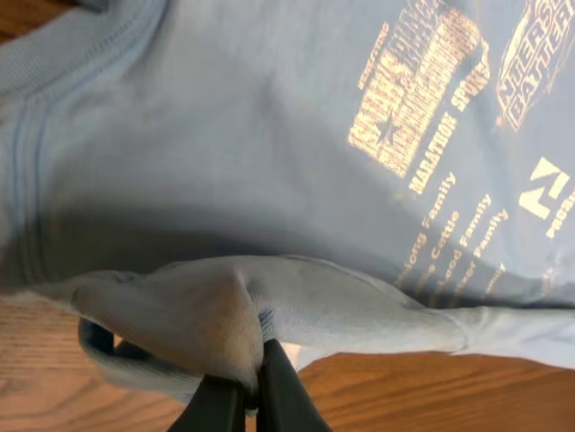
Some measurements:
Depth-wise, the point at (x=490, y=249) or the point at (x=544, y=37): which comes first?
the point at (x=544, y=37)
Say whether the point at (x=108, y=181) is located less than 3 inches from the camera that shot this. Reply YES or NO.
NO
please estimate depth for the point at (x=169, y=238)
roughly 7.5 inches
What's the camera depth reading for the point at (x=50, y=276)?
roughly 6.6 inches
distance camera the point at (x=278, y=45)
roughly 7.2 inches
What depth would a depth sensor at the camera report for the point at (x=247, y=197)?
roughly 7.9 inches
